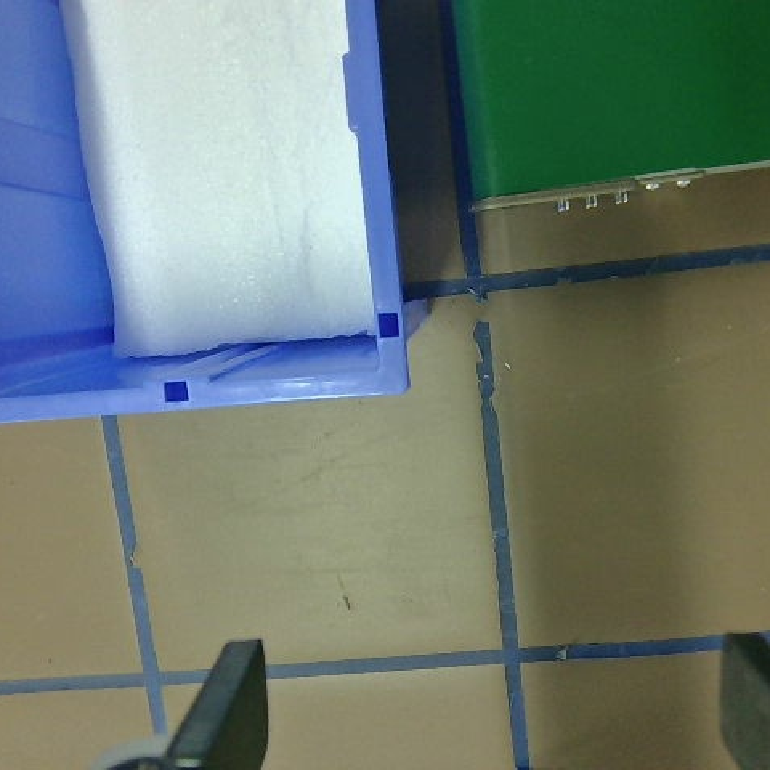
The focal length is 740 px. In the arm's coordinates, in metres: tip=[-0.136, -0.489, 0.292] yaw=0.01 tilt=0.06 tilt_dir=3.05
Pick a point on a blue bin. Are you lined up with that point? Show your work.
Blue bin: pixel (13, 228)
Spot straight below the gripper: (481, 428)
Gap right in the image ≈ -0.224 m
Gap up in the image ≈ 0.117 m
Image right, in the arm's axes = (cos(yaw), sin(yaw)) = (cos(0.01), sin(0.01)) = (1.000, 0.010)
Image up, in the arm's axes = (-sin(yaw), cos(yaw)) = (-0.010, 1.000)
Move = gap right × image right + gap up × image up = -0.224 × (1.000, 0.010) + 0.117 × (-0.010, 1.000) = (-0.225, 0.115) m
Goal = tip + move = (-0.136, -0.489) + (-0.225, 0.115) = (-0.361, -0.374) m
Length of the move = √((-0.225)² + 0.115²) = 0.253 m
Lined up (within 0.02 m)? 0.253 ≥ 0.02, so no
